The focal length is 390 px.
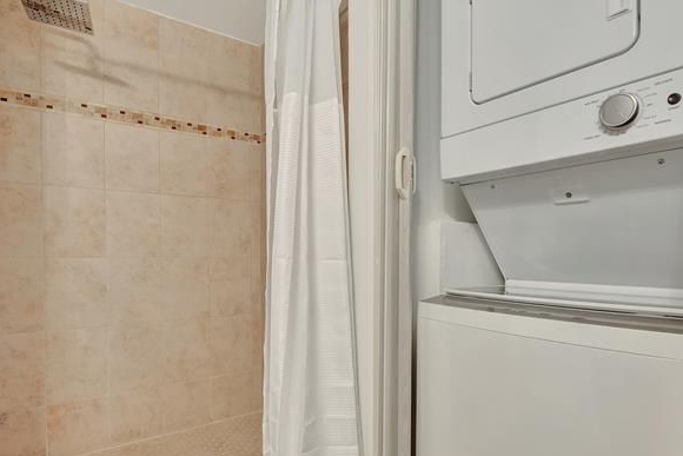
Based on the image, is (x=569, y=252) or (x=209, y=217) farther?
(x=209, y=217)

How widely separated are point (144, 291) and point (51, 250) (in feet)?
1.38

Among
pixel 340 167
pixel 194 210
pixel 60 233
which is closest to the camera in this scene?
pixel 340 167

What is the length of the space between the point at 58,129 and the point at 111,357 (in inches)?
41.3

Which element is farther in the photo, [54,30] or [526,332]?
[54,30]

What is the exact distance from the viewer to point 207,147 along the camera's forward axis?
82.3 inches

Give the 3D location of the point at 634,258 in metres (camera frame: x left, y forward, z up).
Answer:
(-0.64, 0.88, -0.07)

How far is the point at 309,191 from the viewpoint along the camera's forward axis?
1.19 meters

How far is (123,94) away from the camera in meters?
1.86

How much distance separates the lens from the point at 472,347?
83 cm

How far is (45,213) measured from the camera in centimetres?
165

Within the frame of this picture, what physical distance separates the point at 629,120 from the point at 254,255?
1.82 metres

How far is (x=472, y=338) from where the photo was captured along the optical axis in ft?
2.75

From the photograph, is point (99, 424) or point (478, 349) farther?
point (99, 424)

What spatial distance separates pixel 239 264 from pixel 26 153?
106 centimetres

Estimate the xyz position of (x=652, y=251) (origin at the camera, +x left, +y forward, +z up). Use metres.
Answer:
(-0.65, 0.84, -0.05)

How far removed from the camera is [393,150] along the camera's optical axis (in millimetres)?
1081

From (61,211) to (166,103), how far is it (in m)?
0.72

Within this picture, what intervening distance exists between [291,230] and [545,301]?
0.67 metres

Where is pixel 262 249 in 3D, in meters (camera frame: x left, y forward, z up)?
(0.46, 2.23, -0.13)

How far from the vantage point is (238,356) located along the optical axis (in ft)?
6.92

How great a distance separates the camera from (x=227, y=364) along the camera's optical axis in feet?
6.81

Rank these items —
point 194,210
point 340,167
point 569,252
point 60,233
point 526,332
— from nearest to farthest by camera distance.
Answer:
1. point 526,332
2. point 569,252
3. point 340,167
4. point 60,233
5. point 194,210
